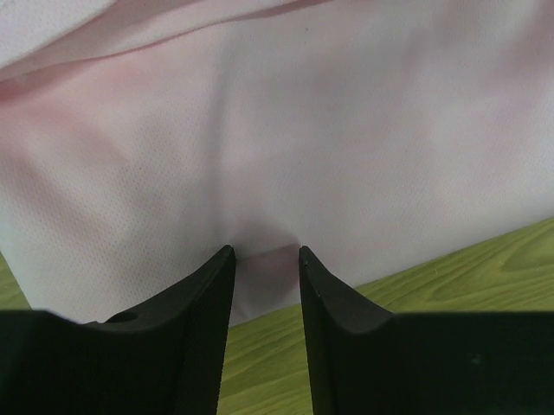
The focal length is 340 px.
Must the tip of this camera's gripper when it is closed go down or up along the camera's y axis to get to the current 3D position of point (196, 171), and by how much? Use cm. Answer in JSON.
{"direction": "up", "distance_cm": 3.5}

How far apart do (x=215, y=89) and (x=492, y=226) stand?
6.13 inches

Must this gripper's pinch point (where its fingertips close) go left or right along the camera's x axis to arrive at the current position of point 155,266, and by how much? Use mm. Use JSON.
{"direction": "left", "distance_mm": 47}

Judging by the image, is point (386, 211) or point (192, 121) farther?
point (386, 211)

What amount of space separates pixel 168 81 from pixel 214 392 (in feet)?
0.36

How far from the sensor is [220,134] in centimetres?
13.9

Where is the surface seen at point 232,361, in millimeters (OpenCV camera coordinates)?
(-24, 76, 170)

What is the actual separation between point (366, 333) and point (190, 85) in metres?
0.12

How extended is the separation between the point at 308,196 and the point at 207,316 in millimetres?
78

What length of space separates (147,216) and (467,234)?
6.19 inches

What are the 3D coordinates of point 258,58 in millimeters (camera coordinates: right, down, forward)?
(-8, -61, 135)

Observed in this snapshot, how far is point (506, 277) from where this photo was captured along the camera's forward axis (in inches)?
7.45

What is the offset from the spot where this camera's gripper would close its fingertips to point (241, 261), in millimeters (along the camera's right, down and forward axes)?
(-11, 4, 6)

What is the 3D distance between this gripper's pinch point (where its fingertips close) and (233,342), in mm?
52

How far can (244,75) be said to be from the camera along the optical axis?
0.14 metres

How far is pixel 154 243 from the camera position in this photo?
0.469ft

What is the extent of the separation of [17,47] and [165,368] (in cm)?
12.0

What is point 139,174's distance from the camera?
13.5 centimetres

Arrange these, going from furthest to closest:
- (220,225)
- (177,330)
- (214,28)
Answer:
(220,225) → (214,28) → (177,330)

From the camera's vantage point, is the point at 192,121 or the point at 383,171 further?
the point at 383,171

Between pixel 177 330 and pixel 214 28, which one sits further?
pixel 214 28

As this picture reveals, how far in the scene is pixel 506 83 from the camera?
15.9 centimetres

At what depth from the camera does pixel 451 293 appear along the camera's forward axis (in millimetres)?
185

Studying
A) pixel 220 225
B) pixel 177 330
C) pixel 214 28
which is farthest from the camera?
pixel 220 225

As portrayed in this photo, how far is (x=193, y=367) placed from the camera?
0.257 feet

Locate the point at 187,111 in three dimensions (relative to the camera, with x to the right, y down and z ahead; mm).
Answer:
(-36, -39, 133)

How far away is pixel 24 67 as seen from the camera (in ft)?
0.39
